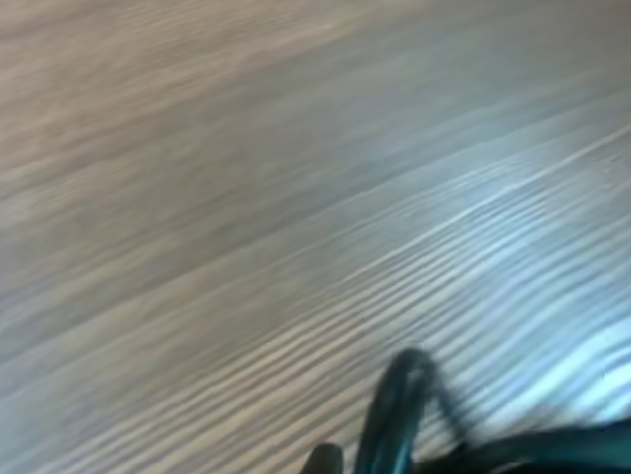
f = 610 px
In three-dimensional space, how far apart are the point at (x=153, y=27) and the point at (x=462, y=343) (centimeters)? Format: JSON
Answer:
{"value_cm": 22.9}
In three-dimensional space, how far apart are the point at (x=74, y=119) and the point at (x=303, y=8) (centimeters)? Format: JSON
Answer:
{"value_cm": 13.4}
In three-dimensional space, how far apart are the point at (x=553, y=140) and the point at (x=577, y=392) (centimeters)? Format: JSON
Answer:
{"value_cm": 15.3}
